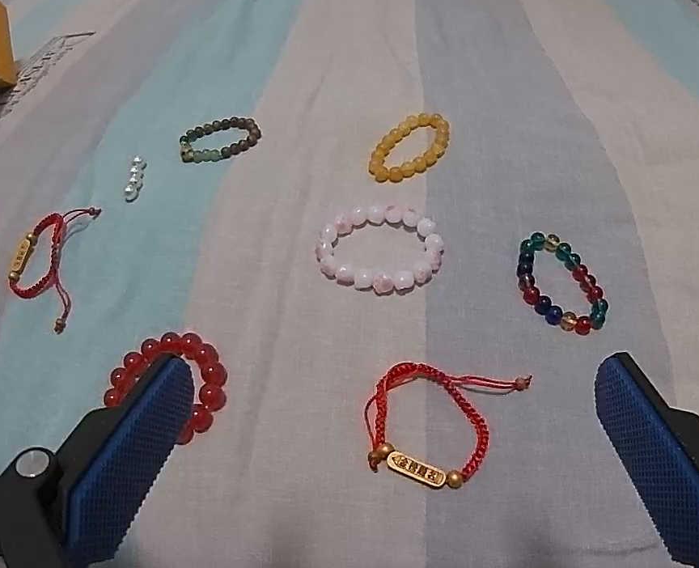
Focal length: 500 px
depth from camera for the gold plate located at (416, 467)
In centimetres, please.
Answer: 22.8 cm
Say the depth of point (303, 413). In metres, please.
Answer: 0.255 m
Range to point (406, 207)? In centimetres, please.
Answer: 32.7 cm
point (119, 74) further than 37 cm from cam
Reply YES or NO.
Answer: YES
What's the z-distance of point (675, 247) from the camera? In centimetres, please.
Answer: 29.0 cm
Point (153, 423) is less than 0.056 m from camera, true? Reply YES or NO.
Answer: NO
